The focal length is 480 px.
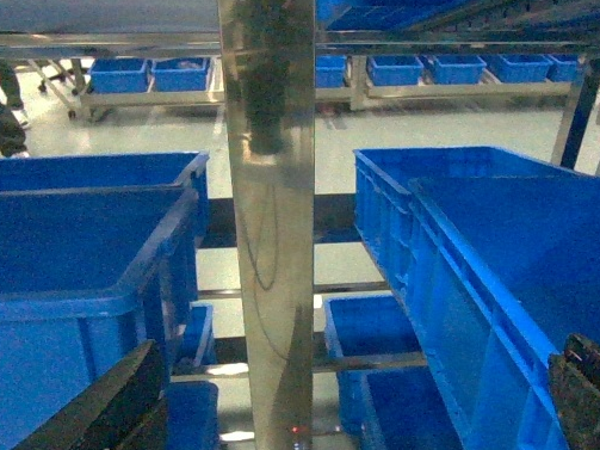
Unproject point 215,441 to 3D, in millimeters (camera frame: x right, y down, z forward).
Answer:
(-139, 355, 786)

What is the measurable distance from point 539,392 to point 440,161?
2.673 ft

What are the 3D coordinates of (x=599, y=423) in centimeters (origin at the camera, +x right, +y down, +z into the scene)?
(5.4, 3.6, 8.3)

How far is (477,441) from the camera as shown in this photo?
39.4 centimetres

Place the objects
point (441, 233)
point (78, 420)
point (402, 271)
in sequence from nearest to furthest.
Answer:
point (78, 420) < point (441, 233) < point (402, 271)

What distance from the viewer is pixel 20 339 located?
353mm

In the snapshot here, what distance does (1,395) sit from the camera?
37.0cm

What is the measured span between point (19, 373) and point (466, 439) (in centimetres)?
36.6

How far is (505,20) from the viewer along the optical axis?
1.449 feet

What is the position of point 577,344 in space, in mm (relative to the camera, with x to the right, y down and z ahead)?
(56, 24, 94)

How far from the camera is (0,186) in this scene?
960mm

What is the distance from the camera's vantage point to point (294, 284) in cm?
24.1

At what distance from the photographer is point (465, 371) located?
1.410 ft

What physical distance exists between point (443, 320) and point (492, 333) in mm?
142

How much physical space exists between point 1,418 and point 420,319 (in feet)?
1.403

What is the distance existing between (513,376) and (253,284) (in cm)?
20.7

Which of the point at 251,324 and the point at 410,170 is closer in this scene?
the point at 251,324

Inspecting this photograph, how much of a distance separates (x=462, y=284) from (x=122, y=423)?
39.2cm

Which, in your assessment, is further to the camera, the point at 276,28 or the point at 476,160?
the point at 476,160

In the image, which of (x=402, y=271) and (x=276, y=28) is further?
(x=402, y=271)

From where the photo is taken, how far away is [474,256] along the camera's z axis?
0.401 metres

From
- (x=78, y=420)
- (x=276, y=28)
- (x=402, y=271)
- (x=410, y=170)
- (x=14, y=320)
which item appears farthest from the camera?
(x=410, y=170)

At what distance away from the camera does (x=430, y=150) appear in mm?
1047
